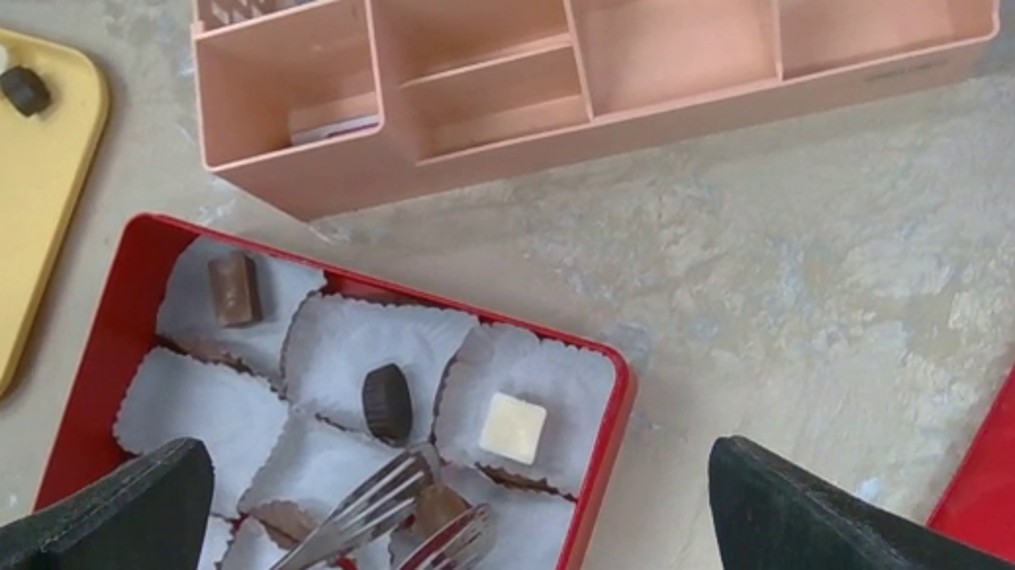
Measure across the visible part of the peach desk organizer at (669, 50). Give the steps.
True span ≈ 32.9 cm
Edges: (194, 50), (980, 50)
Span in the image = 980 - 194 = 786 px
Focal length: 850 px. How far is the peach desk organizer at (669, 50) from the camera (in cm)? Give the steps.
Distance = focal length · true span / span in the image = 850 · 32.9 / 786 = 35.6 cm
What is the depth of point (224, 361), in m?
0.43
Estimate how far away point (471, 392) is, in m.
0.40
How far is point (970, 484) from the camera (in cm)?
35.2
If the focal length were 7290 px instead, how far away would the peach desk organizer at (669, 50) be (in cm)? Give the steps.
Distance = focal length · true span / span in the image = 7290 · 32.9 / 786 = 305.1 cm
